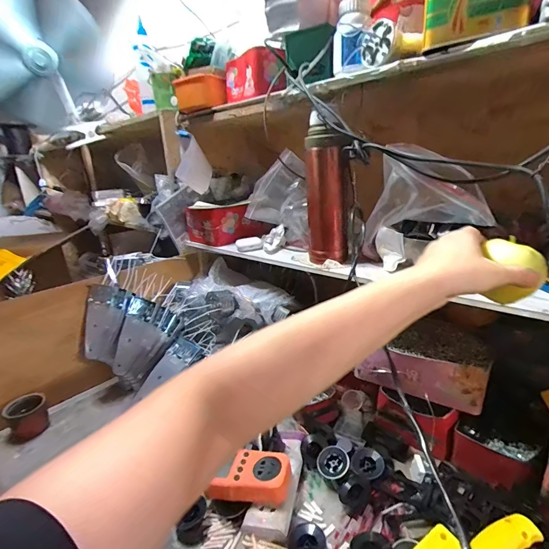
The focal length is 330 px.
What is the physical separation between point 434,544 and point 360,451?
0.550 ft

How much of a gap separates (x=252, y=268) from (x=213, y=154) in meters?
0.35

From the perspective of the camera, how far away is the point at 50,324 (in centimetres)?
67.8

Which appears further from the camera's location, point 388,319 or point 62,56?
point 62,56

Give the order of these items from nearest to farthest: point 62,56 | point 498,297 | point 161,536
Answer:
point 161,536, point 498,297, point 62,56

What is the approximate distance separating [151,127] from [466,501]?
1154 millimetres

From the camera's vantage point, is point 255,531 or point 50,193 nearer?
point 255,531

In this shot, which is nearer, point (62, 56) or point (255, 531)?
point (255, 531)

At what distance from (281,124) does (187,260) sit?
1.465 feet

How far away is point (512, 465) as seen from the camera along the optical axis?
475 mm

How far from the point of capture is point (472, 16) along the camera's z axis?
0.39 metres

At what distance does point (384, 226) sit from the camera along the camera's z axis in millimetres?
535

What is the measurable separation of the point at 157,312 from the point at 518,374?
686 millimetres

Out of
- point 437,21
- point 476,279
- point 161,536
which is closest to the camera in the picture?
point 161,536

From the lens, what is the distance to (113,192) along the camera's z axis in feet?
3.79

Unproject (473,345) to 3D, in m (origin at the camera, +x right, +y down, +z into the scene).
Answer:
(0.345, 0.123, 0.577)

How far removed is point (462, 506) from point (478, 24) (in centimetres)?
61.6

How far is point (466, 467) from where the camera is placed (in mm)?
518

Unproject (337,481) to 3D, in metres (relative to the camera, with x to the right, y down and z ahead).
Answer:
(0.095, 0.315, 0.507)

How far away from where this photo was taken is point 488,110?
617mm

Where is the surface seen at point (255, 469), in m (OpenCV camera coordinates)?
(-0.027, 0.282, 0.480)

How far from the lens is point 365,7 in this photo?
1.774ft

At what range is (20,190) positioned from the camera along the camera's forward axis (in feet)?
5.76
